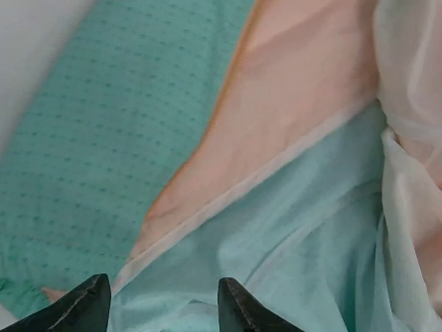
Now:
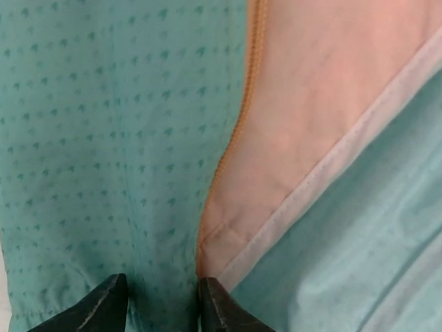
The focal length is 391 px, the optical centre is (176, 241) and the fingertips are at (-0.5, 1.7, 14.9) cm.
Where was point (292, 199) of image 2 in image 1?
[210, 205]
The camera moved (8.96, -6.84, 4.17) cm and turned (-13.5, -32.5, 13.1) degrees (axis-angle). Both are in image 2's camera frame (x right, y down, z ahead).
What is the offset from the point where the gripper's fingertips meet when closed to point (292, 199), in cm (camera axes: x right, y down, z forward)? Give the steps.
In image 1: (210, 205)
Lens distortion: small
Corrected for the turn = (210, 205) rotated by (13.5, 32.5, -13.1) degrees = (459, 43)
Parallax in x = 459 − 292 = 167 px
Pixels from centre = 459 − 176 = 283 px
Depth = (focal length × move right − pixels from centre × move ahead) / parallax = (391 × 8.96 − 283 × 4.17) / 167 = (3503.36 − 1180.11) / 167 = 2323.25 / 167 = 13.9 cm
Right of the camera = (x − centre x) × depth / focal length = (292 − 176) × 13.9 / 391 = 4.1 cm
Down from the camera = (y − centre y) × depth / focal length = (199 − 241) × 13.9 / 391 = -1.5 cm
From the fingertips = (right, down, depth) − fingertips = (4.1, -1.5, 13.9) − (-0.5, 1.7, 14.9) = (4.6, -3.2, -1.0) cm
Between the fingers? no
